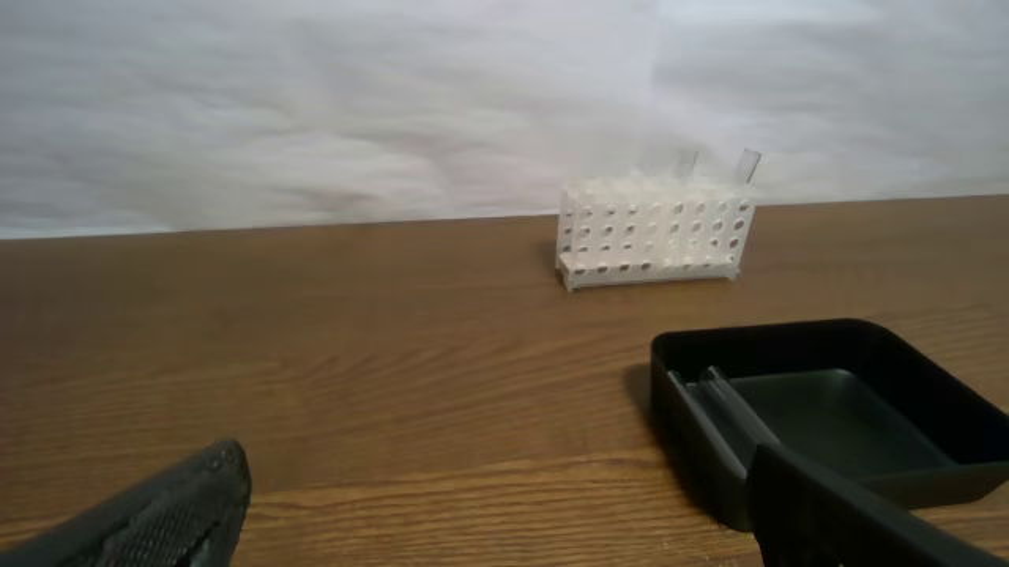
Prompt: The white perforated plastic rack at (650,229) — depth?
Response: About 19 in from the camera.

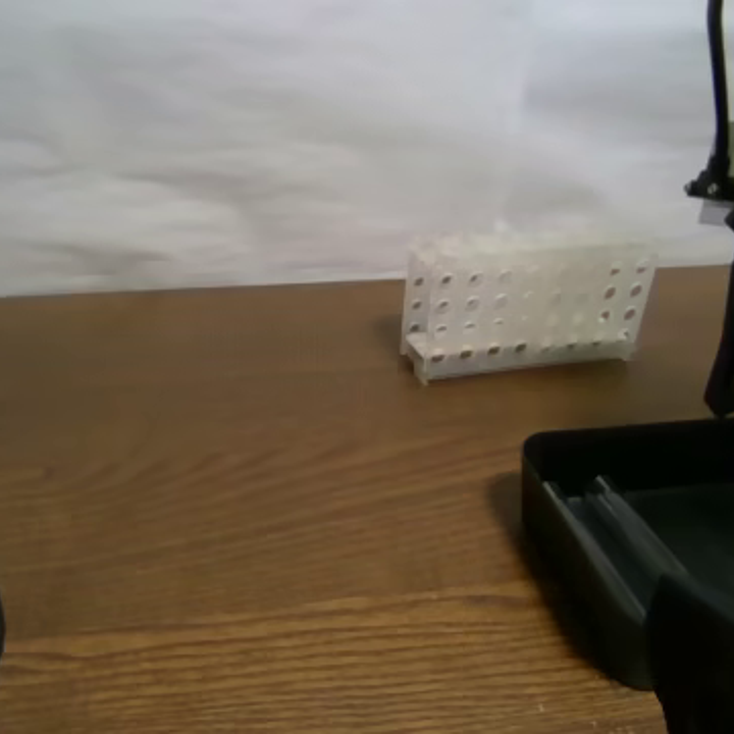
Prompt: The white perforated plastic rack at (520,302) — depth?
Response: About 19 in from the camera.

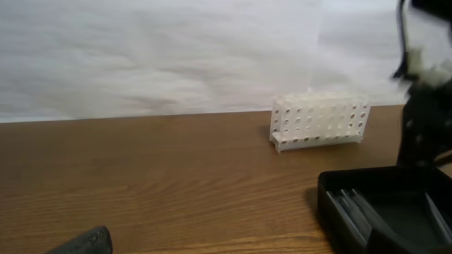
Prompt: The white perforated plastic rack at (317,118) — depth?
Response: About 19 in from the camera.

